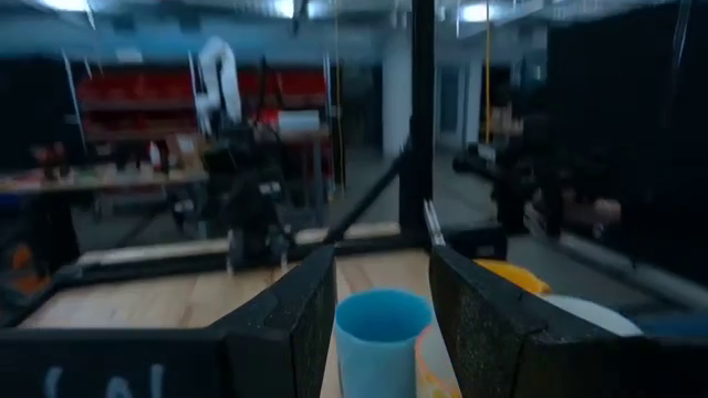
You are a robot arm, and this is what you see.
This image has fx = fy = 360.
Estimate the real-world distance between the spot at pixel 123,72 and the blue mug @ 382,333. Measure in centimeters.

Roughly 429.3 cm in a straight line.

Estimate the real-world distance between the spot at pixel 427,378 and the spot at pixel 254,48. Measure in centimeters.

Roughly 435.6 cm in a straight line.

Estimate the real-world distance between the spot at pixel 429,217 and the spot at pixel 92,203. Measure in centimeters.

Roughly 431.0 cm in a straight line.

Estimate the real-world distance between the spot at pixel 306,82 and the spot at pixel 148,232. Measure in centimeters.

Roughly 236.5 cm in a straight line.

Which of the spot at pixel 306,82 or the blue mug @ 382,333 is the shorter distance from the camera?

The blue mug @ 382,333.

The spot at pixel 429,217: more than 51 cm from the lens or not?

Yep.

